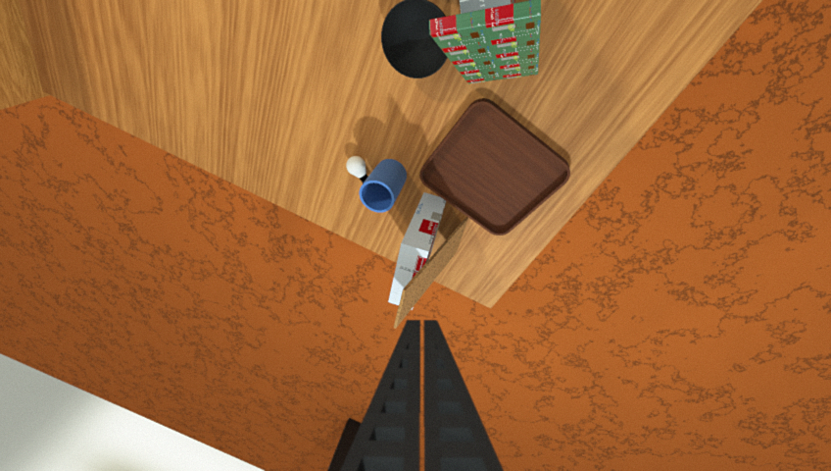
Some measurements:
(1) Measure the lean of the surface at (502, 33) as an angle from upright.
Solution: 26°
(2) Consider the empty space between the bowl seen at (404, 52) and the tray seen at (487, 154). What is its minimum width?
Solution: 73 millimeters
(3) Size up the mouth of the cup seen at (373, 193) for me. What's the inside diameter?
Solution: 52 millimeters
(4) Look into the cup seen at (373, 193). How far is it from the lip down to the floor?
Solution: 81 millimeters
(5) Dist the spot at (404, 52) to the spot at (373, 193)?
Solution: 232 millimeters
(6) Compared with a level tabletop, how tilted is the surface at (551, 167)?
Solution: 0°
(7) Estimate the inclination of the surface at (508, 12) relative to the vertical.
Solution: 64°
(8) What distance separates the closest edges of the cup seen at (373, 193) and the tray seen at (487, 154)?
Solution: 28 millimeters
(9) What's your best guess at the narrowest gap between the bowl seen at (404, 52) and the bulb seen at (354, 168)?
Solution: 176 millimeters
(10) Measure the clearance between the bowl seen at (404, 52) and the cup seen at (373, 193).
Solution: 156 millimeters
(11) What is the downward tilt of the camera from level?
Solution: 51°
